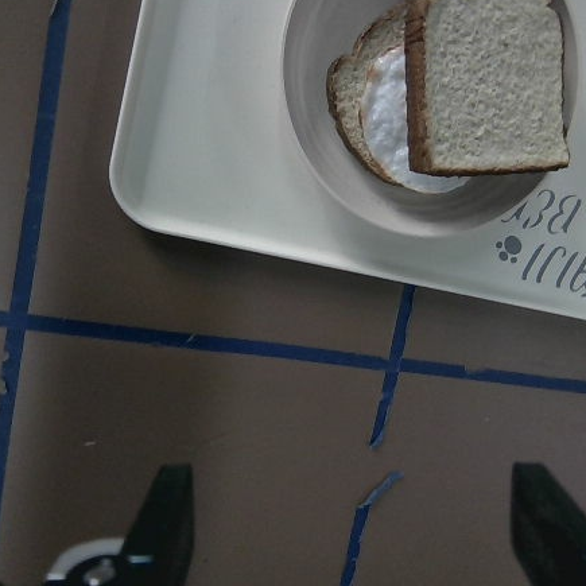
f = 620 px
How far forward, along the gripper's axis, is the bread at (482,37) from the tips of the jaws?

About 20.4 centimetres

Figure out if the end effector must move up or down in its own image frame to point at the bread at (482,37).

Up

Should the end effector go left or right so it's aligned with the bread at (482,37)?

Right

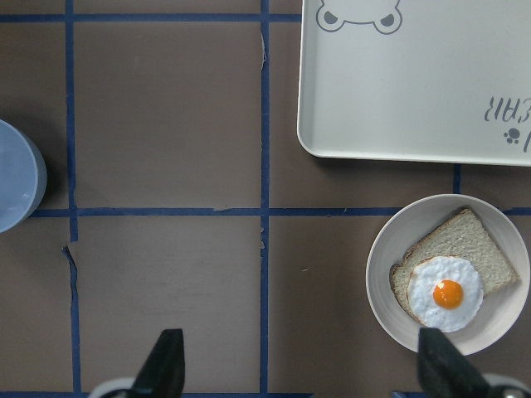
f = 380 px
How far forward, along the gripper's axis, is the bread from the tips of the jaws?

About 30.4 centimetres

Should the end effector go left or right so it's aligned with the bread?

Right

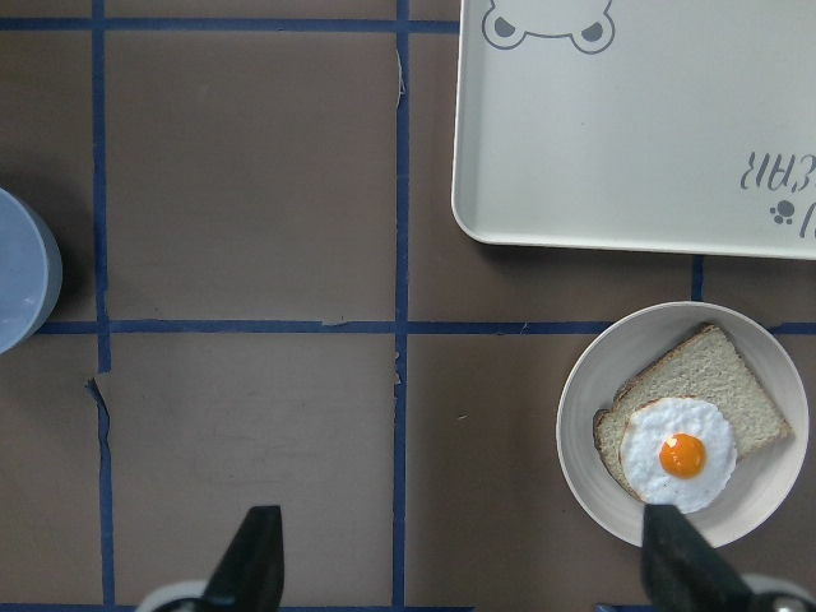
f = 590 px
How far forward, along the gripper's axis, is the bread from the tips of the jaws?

About 30.3 centimetres

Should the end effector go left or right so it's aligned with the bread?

Right

